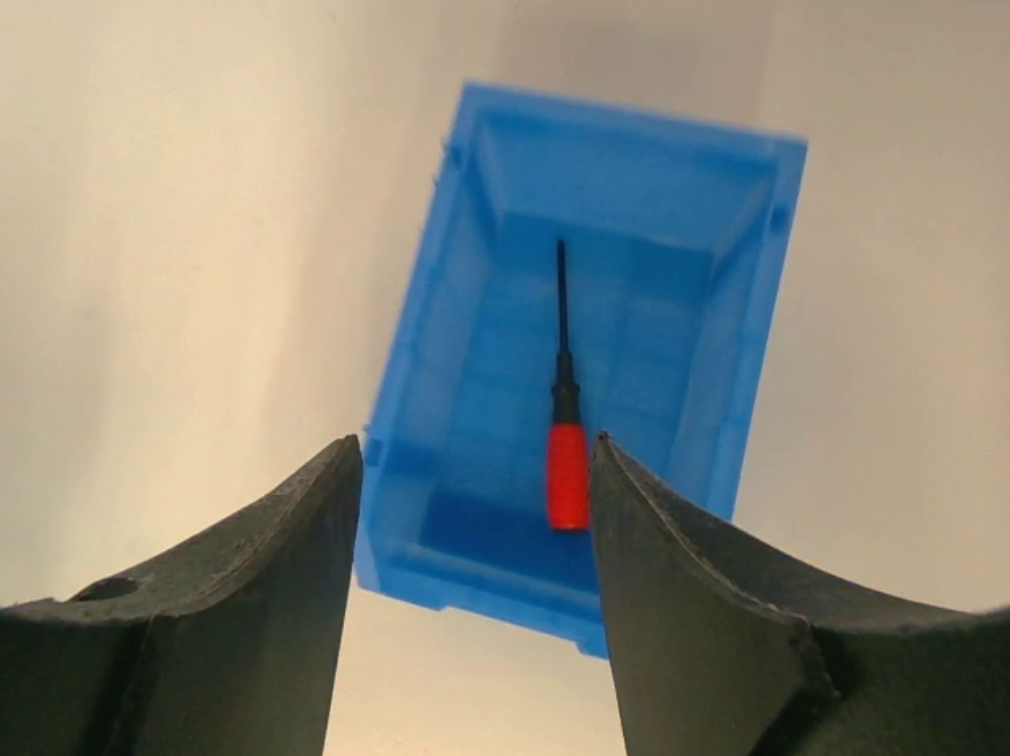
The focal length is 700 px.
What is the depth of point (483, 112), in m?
0.313
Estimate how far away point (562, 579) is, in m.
0.381
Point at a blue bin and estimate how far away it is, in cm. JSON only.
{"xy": [662, 192], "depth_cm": 34.3}
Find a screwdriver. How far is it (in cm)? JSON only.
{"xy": [567, 455], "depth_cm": 36.8}
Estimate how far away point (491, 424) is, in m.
0.398
